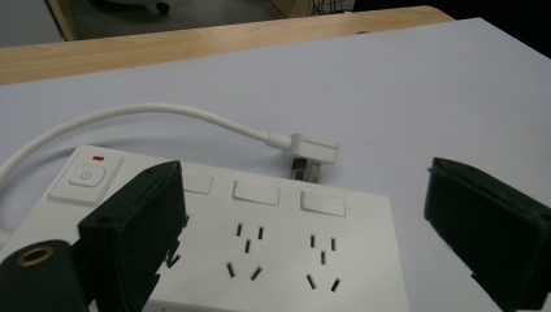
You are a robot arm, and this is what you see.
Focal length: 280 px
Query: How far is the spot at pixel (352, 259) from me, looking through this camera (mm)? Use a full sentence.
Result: The distance between the lens and the spot at pixel (352, 259) is 165 millimetres.
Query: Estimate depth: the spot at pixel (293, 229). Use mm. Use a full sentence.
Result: From the viewpoint of this photo, the spot at pixel (293, 229) is 171 millimetres away.
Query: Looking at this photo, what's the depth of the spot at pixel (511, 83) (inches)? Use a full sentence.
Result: Measured from the camera, the spot at pixel (511, 83) is 15 inches away.
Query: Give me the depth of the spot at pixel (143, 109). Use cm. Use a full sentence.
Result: The camera sees the spot at pixel (143, 109) at a depth of 20 centimetres.
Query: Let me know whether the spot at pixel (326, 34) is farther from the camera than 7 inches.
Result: yep
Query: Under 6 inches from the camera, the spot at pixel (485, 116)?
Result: nope
